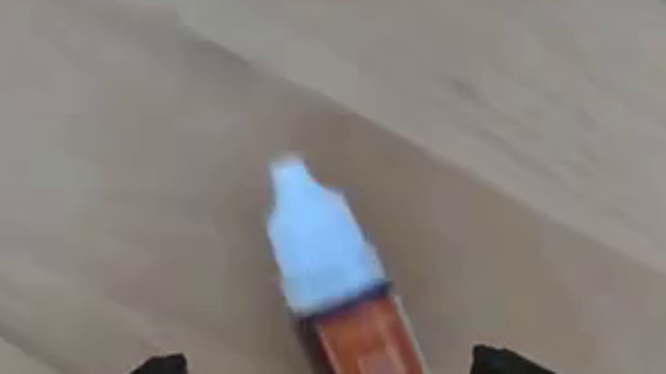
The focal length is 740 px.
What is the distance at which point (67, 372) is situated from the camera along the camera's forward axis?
0.133m

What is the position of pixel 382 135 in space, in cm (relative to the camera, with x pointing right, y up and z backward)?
(0.8, 0.9, -13.5)

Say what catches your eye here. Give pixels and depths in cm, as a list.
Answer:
- fallen food coloring bottle (338, 306): 12.3 cm

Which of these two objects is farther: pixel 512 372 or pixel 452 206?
pixel 452 206

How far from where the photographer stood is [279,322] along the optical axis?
0.440 feet

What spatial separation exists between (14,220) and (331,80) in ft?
0.211

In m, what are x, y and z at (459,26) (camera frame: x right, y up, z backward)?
(0.022, 0.028, -0.136)

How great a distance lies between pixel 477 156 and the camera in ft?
0.443

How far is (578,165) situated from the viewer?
135 millimetres

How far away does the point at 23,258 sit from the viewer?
0.438 ft

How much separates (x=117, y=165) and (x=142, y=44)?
0.023 meters

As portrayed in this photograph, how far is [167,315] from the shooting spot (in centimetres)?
13.4

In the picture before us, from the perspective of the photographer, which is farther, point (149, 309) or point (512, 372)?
point (149, 309)

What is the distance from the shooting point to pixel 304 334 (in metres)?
0.131

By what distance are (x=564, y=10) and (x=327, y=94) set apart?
0.143 feet

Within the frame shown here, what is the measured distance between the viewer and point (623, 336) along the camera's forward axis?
0.135m

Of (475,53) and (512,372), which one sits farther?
(475,53)
